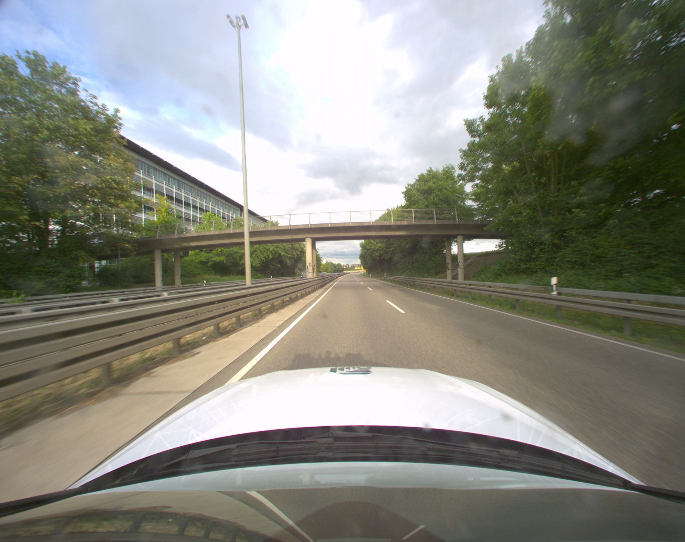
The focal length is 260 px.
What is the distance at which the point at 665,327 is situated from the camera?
7.13 metres

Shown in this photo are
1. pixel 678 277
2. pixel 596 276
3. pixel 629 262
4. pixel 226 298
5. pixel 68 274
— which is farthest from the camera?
pixel 68 274

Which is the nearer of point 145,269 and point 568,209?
point 568,209

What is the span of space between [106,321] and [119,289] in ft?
85.1

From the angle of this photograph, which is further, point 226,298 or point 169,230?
point 169,230

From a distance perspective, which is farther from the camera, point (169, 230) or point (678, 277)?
point (169, 230)

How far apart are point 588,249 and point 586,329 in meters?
7.52

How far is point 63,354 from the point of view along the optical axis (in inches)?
111

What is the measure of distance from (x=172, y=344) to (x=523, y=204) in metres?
17.6

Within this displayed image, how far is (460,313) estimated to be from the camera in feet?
29.2

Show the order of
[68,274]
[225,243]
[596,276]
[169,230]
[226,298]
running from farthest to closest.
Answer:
[169,230], [225,243], [68,274], [596,276], [226,298]

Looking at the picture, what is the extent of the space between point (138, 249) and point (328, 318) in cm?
2653

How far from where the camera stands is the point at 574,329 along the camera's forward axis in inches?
249

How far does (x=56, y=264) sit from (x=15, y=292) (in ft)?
7.56

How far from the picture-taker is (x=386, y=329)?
6.61m

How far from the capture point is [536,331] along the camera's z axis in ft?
20.3

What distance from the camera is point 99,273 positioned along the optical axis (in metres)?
30.5

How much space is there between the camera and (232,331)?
6844 millimetres

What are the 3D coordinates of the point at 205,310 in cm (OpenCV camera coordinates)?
(-296, 84, 536)

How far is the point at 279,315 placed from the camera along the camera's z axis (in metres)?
9.19

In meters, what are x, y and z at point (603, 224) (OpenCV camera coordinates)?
(11.52, -2.00, 11.53)

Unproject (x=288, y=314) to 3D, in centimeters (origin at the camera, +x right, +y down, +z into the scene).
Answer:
(-217, 164, 953)

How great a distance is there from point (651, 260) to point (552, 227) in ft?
16.8
